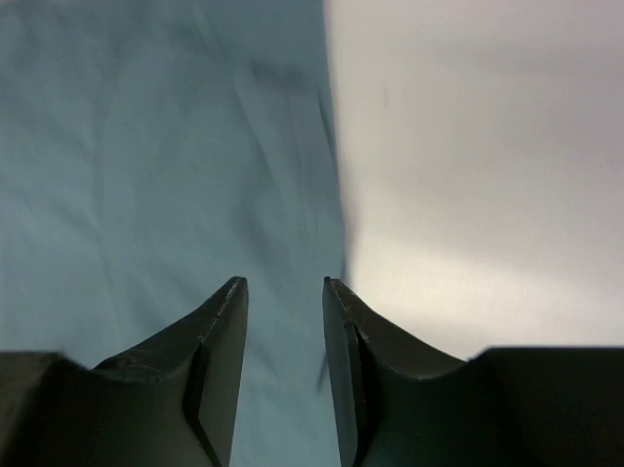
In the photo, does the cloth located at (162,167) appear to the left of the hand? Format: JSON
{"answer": true}
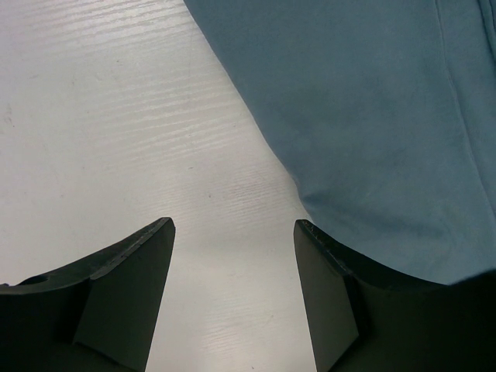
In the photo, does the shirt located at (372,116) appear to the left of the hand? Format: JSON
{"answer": false}
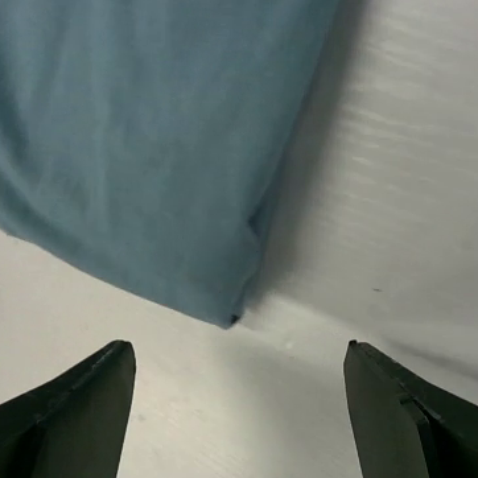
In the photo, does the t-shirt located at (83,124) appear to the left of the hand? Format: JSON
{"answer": true}
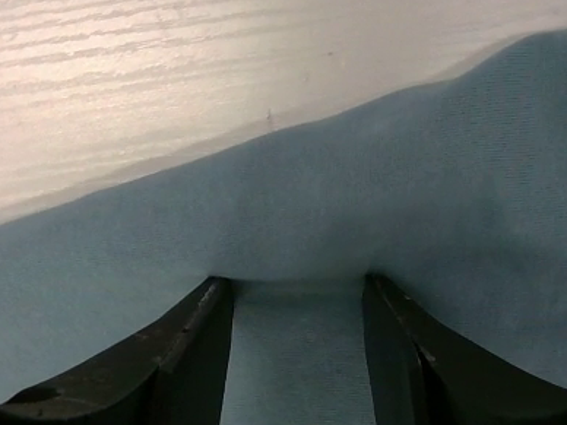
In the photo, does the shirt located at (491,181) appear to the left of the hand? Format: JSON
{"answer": false}
